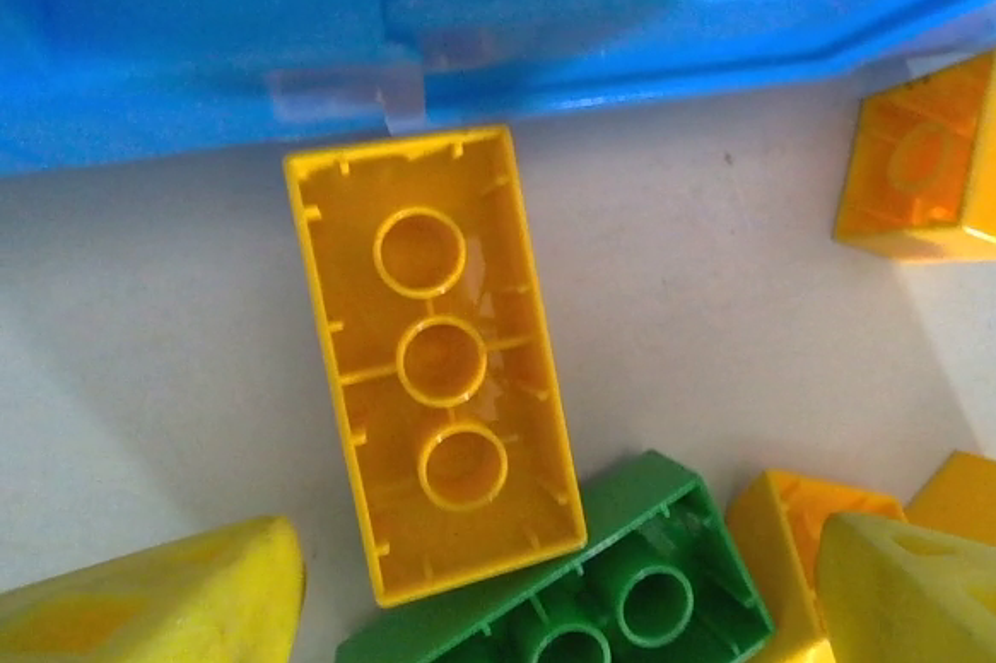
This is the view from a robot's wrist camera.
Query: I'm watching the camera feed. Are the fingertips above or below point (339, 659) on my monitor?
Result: The fingertips appear above point (339, 659) in the camera image.
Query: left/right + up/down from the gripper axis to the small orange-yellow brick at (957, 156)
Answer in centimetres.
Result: The gripper should go 6.7cm to the right and 4.5cm up.
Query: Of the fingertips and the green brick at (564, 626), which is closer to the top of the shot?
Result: The fingertips are nearer the top of the shot than the green brick at (564, 626).
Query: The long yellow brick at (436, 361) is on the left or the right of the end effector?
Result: Left, that's it.
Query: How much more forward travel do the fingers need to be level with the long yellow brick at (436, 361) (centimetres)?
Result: I'd say 1.4cm.
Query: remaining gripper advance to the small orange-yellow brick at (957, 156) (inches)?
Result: 1.7in in the pointing direction.
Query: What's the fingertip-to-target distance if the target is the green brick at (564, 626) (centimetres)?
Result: It's 1.6cm.
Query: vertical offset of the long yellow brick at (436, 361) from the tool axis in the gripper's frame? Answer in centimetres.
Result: For the arm to point straight at the long yellow brick at (436, 361), its up/down shift in gripper coordinates is 2.2cm up.
